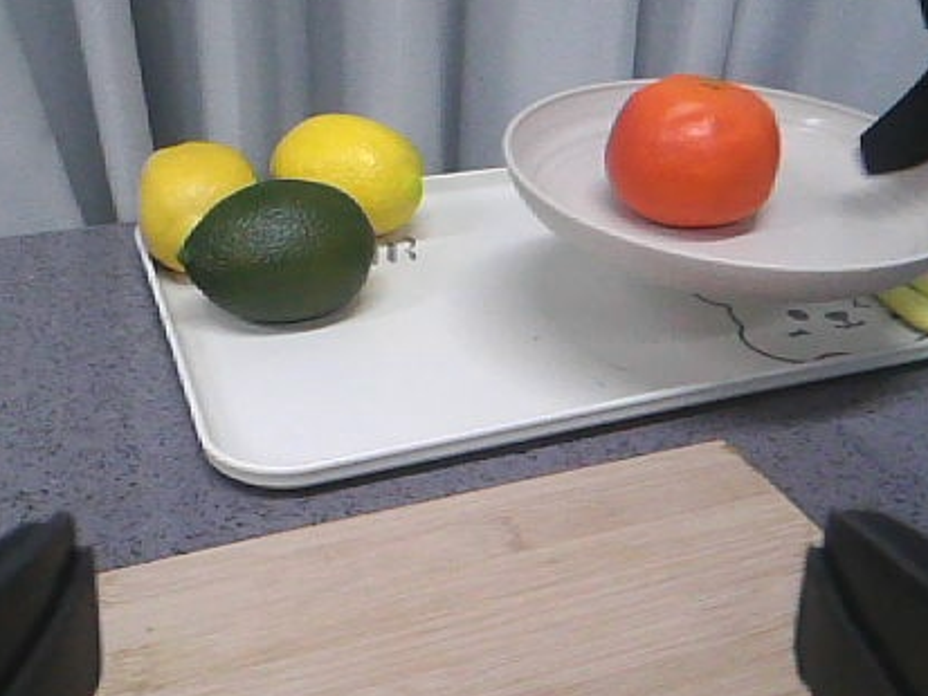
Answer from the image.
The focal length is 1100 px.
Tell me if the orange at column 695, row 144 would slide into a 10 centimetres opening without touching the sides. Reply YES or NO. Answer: YES
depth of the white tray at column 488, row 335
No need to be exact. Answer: approximately 50 centimetres
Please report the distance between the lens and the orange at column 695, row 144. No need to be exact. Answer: approximately 44 centimetres
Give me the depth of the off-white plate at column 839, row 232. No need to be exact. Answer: approximately 47 centimetres
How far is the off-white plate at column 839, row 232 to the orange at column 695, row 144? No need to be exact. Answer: approximately 8 centimetres
